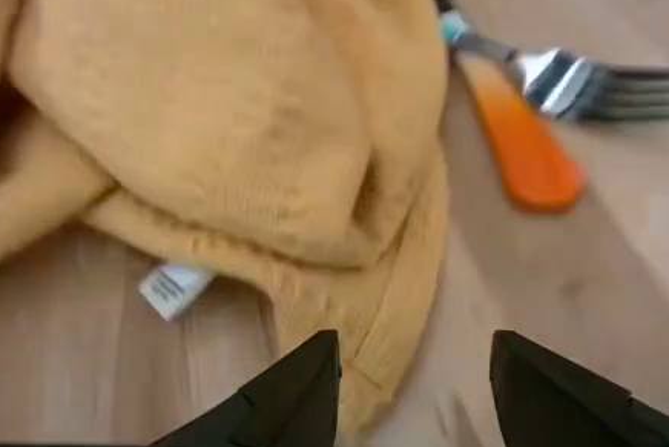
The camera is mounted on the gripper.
range to the crumpled yellow towel	120 millimetres.
required jaw opening for the white tag	18 millimetres.
